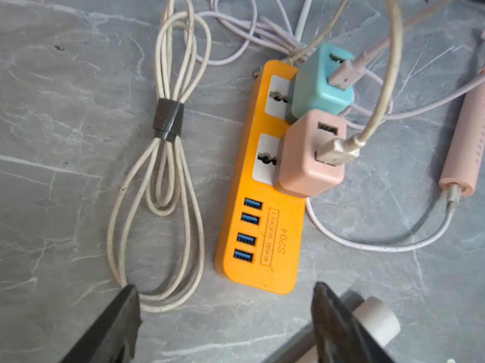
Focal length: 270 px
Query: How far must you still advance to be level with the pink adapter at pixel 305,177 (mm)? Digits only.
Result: 66
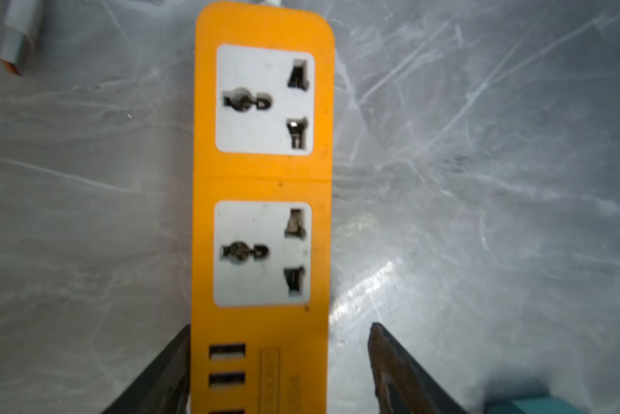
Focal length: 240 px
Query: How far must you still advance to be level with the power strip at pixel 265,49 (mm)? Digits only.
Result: 34
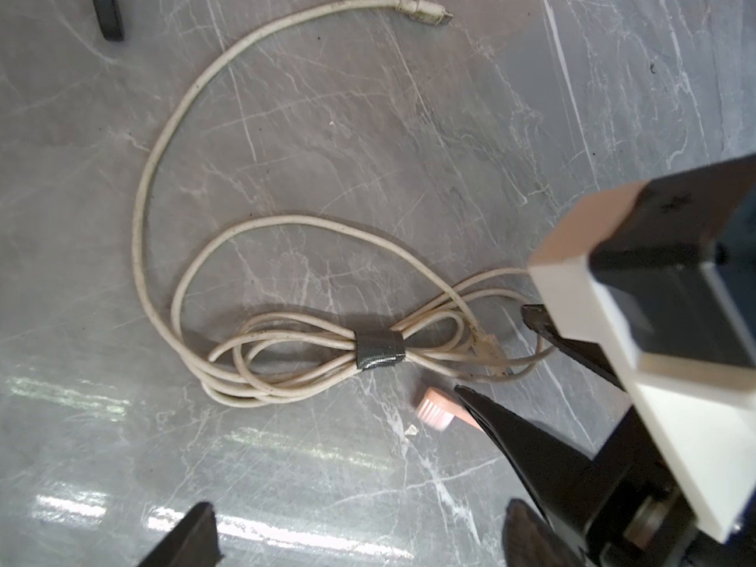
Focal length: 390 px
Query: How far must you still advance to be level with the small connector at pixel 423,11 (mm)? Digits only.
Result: 201
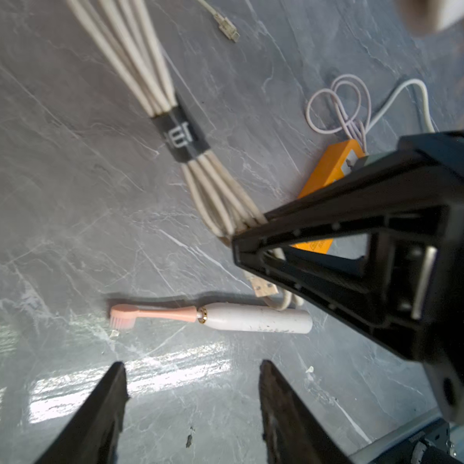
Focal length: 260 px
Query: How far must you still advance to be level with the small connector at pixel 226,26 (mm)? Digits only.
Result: 273
